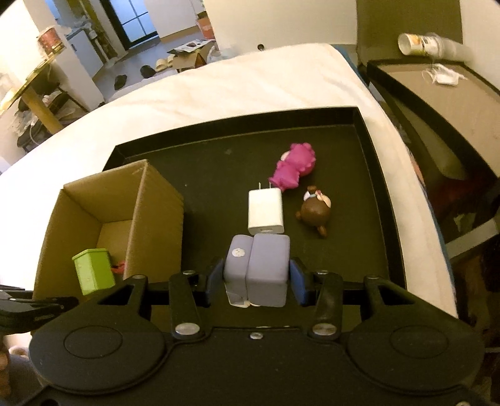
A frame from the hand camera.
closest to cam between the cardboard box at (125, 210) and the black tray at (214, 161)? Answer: The cardboard box
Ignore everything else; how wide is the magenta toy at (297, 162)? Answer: 34 mm
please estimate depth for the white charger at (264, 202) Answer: 252 mm
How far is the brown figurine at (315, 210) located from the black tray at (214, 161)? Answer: 166 mm
